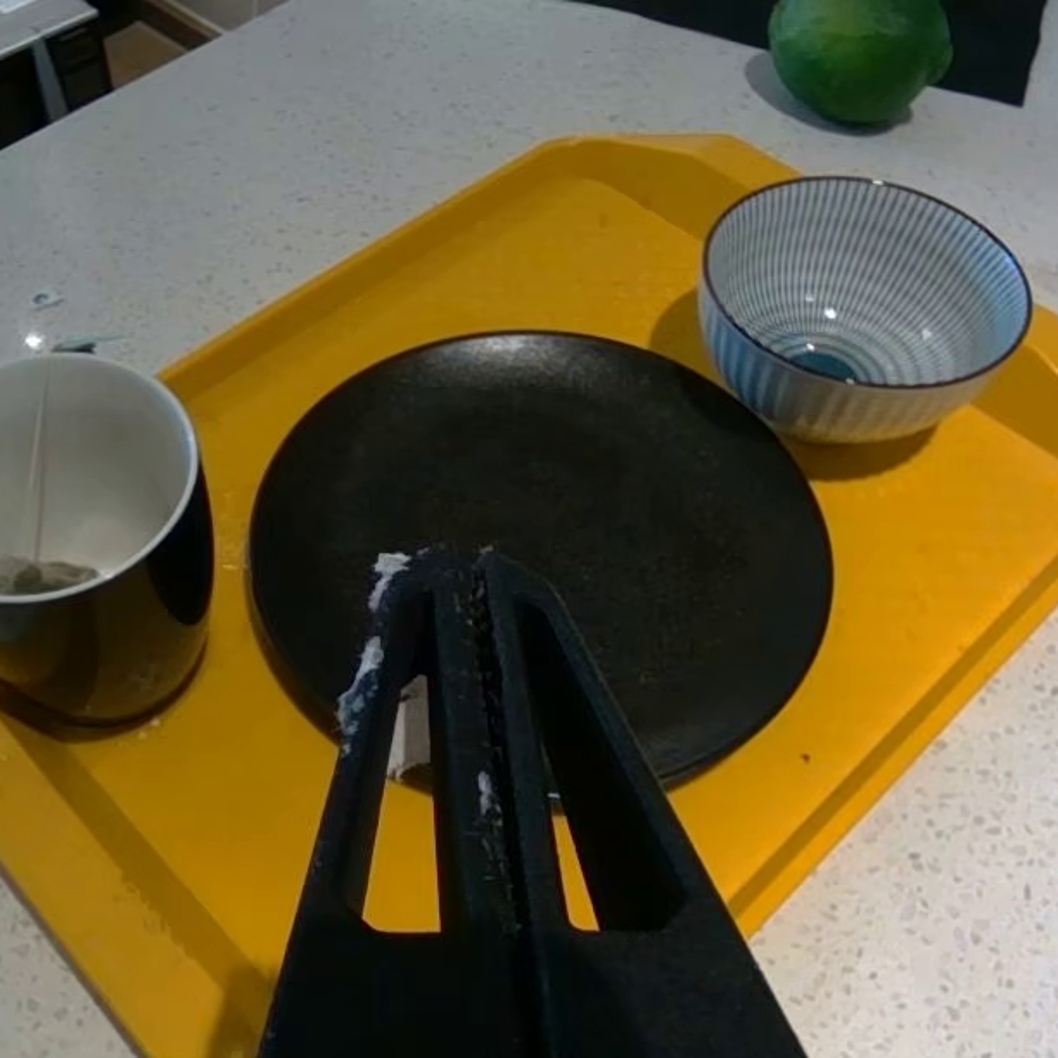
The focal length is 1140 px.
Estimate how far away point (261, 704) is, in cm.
38.3
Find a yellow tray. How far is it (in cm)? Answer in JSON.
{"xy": [958, 521], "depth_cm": 43.0}
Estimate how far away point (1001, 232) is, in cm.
52.2
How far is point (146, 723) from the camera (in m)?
0.379
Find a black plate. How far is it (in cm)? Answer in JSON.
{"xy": [543, 535], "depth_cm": 41.7}
